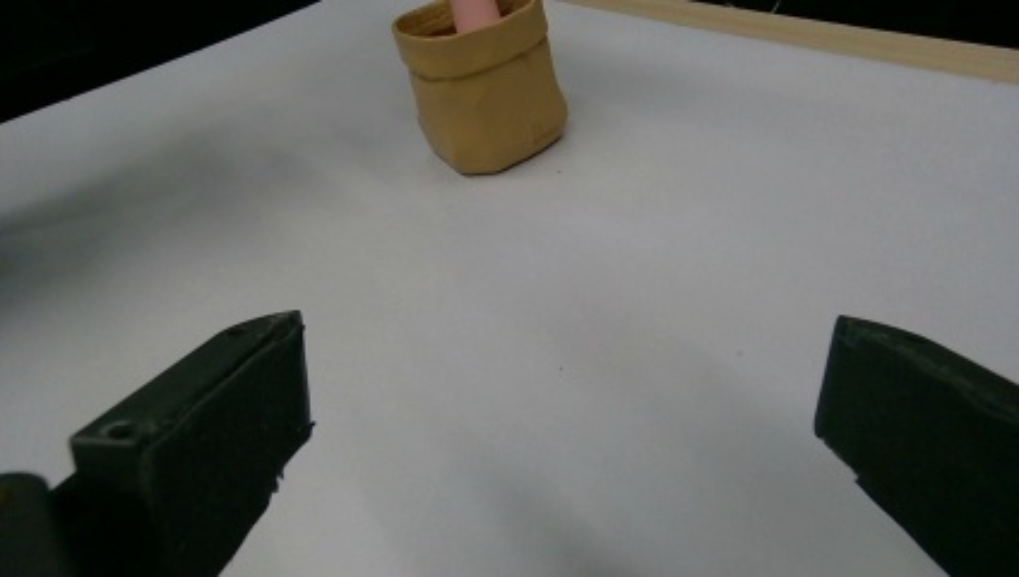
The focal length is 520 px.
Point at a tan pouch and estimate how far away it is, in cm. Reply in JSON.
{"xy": [481, 85], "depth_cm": 25.6}
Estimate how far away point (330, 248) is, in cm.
27.0
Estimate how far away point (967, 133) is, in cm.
25.2
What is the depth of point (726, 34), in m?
0.36
